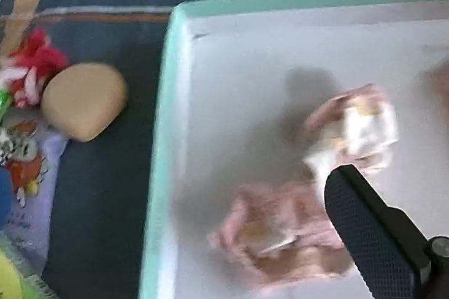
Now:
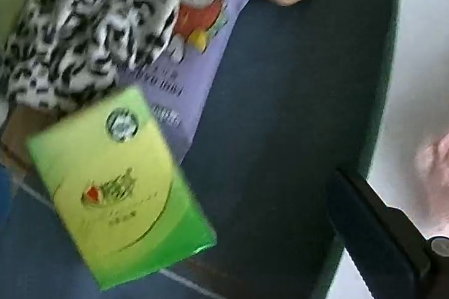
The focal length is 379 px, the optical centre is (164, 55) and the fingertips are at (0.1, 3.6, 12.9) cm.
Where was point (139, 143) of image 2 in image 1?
out of view
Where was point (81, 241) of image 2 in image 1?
out of view
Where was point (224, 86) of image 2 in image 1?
[61, 213]
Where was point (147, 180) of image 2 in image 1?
[8, 291]
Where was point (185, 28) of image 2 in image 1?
[23, 180]
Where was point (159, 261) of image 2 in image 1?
out of view
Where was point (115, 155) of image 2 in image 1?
out of view
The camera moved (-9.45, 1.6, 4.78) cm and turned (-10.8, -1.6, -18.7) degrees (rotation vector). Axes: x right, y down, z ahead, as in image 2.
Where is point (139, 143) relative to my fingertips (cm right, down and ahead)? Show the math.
In image 1: out of view, so can't triangulate
Estimated depth ~ 12.0 cm
Right of the camera = (x - centre x) * depth / focal length = (139 - 164) * 12.0 / 379 = -0.8 cm
Down from the camera = (y - centre y) * depth / focal length = (143 - 55) * 12.0 / 379 = 2.8 cm
From the fingertips = (right, down, depth) - fingertips = (-0.8, 2.8, 12.0) - (0.1, 3.6, 12.9) = (-0.9, -0.8, -0.9) cm
Is that point where the fingertips would close? maybe
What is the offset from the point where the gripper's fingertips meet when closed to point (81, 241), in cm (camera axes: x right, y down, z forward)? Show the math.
In image 1: out of view, so can't triangulate
Estimated depth ~ 11.6 cm
Right of the camera ~ -2.8 cm
Down from the camera ~ 6.4 cm
From the fingertips = (right, down, depth) - fingertips = (-2.8, 6.4, 11.6) - (0.1, 3.6, 12.9) = (-2.9, 2.8, -1.3) cm
Is that point where the fingertips would close? no
